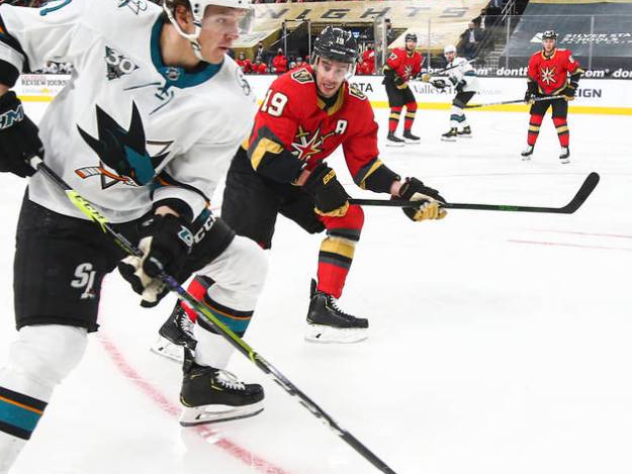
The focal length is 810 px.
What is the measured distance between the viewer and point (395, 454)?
2.28 m

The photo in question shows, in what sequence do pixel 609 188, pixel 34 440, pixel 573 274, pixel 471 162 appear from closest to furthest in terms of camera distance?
pixel 34 440 < pixel 573 274 < pixel 609 188 < pixel 471 162

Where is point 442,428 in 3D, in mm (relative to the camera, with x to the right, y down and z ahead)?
(390, 590, 2456)

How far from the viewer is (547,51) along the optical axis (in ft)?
29.4

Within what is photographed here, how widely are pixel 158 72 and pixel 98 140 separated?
0.22m

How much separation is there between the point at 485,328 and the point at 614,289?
95cm

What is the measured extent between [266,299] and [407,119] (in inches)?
285

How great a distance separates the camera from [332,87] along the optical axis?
10.6 ft

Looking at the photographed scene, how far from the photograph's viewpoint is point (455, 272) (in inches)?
170

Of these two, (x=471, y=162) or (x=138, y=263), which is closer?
(x=138, y=263)

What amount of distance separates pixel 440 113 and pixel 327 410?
1242 cm

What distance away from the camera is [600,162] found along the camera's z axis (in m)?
8.53

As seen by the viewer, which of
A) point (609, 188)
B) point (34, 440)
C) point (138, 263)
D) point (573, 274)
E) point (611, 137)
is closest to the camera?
point (138, 263)

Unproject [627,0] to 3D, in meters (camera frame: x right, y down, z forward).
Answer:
(7.16, -5.43, 18.52)

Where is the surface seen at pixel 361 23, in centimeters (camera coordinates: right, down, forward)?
(113, -523, 1997)

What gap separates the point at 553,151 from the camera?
31.7 feet

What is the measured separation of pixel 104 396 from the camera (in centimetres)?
271

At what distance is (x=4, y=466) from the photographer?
1797 mm

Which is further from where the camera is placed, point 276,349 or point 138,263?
point 276,349

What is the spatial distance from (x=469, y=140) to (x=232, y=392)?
866 cm

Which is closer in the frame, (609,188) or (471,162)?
(609,188)

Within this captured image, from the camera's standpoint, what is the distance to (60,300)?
6.00 ft

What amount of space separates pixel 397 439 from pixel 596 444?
1.91 feet
